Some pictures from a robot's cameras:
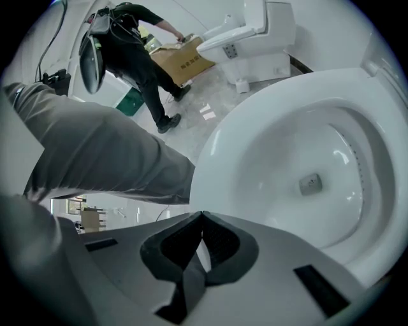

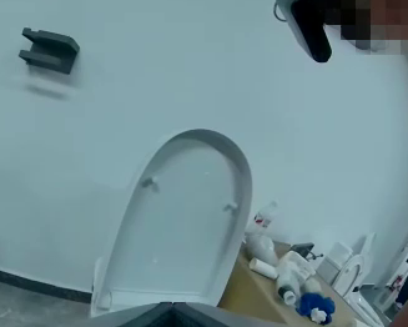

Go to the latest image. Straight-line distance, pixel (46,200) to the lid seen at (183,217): 531 mm.
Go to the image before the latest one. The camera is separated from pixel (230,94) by 716 mm.
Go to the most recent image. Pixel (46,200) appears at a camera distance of 544 mm.
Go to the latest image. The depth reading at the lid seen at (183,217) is 478 mm.
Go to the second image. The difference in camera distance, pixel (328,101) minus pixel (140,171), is 515 mm.
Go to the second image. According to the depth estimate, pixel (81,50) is 512 mm from the camera.
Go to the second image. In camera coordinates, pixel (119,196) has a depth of 643 mm.
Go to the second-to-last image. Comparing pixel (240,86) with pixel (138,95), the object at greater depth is pixel (138,95).
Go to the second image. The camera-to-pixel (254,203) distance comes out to 871 mm.
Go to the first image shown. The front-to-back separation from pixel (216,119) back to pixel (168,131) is 278 mm.
